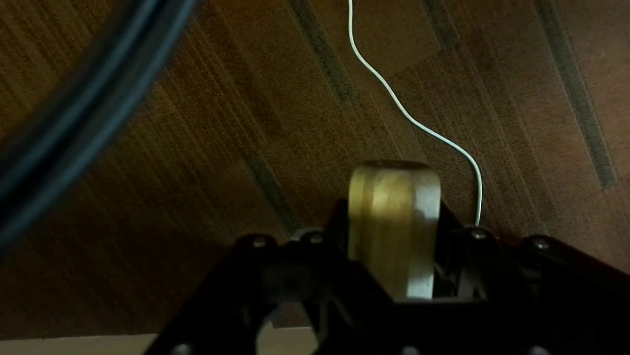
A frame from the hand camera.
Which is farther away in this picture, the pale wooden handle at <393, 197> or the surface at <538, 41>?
The surface at <538, 41>.
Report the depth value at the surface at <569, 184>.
1109 millimeters.
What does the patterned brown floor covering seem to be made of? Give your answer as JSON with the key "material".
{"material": "carpet fabric"}
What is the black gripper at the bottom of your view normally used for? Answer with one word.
Grasping
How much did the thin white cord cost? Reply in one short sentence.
I can't tell the cord's price from a photo.
